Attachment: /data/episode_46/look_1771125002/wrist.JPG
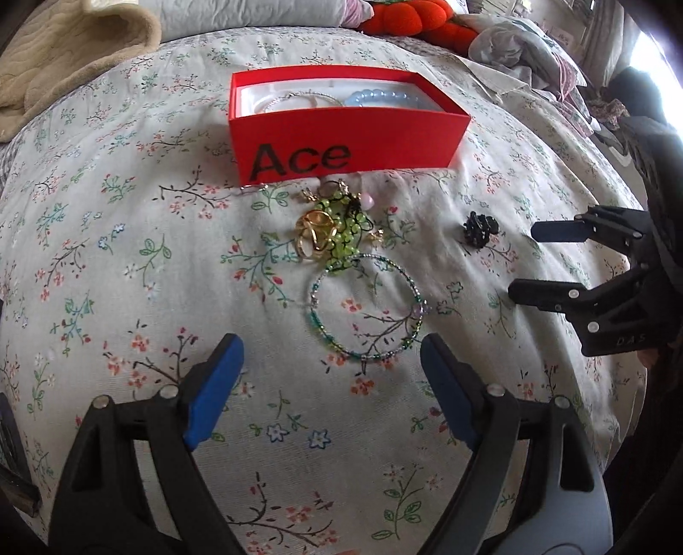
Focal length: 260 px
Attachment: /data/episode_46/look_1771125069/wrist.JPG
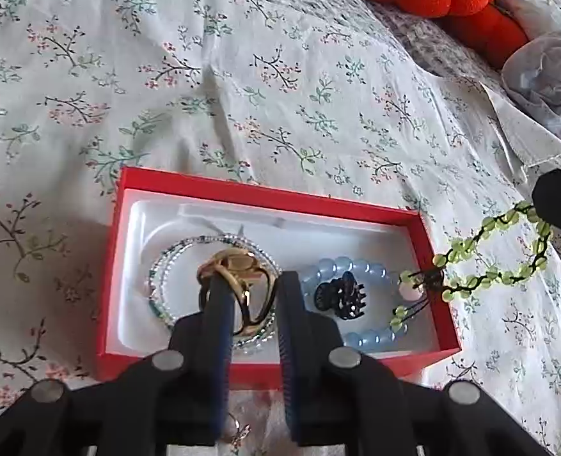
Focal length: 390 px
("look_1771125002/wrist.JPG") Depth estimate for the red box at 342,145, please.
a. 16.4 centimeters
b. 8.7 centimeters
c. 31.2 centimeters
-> a. 16.4 centimeters
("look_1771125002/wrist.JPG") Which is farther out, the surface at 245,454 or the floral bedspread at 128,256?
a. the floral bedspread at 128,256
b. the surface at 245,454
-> a. the floral bedspread at 128,256
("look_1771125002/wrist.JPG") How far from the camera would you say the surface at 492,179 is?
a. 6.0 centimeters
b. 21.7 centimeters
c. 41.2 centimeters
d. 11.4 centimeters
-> b. 21.7 centimeters
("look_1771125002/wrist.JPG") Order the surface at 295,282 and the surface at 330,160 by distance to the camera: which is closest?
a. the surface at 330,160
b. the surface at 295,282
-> b. the surface at 295,282
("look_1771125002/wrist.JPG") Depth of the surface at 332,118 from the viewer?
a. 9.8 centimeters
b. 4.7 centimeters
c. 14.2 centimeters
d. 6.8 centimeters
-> c. 14.2 centimeters
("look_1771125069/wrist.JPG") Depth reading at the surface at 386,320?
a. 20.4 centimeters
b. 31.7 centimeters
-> a. 20.4 centimeters
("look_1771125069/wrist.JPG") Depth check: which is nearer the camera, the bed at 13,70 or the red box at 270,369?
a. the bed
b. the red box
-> b. the red box
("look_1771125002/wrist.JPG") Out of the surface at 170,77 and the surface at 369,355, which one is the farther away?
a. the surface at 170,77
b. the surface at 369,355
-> a. the surface at 170,77
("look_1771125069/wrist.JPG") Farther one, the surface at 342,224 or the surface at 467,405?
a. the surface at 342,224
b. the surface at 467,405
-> a. the surface at 342,224
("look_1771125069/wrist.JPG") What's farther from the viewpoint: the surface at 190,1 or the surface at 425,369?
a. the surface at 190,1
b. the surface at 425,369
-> a. the surface at 190,1
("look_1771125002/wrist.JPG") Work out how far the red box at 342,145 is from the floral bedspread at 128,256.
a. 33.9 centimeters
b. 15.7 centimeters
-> b. 15.7 centimeters
